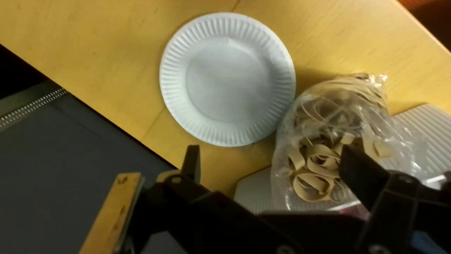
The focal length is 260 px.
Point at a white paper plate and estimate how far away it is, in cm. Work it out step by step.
Pixel: (227, 78)
Edges: (191, 134), (260, 23)
Apparent size = √((260 − 191)² + (134 − 23)²) = 131 px
True size ≈ 22.8 cm
Depth = focal length × true size ÷ apparent size = 260 × 22.8 ÷ 131 = 45.3 cm
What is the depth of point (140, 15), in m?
0.416
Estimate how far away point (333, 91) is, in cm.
31.1
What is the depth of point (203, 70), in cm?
43.6
